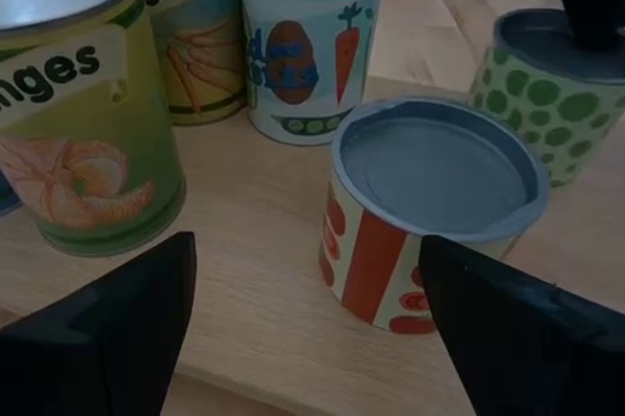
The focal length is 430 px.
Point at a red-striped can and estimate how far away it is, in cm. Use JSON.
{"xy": [433, 225], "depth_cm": 12.0}
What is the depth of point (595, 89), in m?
0.163
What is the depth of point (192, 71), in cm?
20.9
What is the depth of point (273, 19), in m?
0.181
